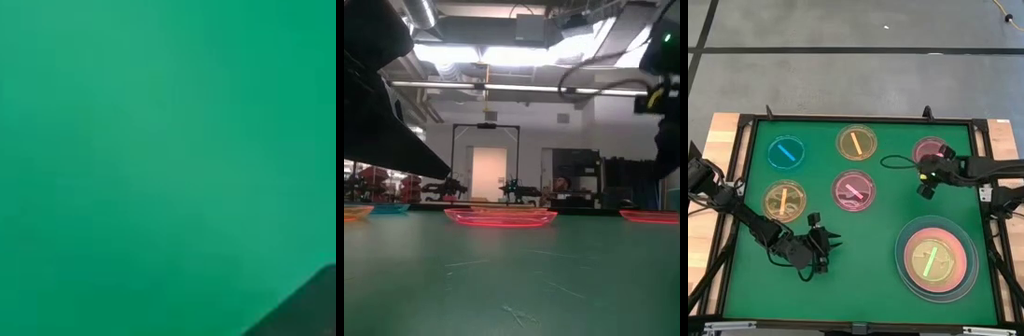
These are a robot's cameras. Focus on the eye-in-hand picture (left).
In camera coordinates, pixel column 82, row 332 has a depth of 0.174 m.
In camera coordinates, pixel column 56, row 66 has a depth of 0.187 m.
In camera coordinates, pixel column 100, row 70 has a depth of 0.187 m.
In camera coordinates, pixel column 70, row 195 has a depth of 0.181 m.
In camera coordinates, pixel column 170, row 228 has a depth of 0.179 m.
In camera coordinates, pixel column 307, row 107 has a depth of 0.186 m.
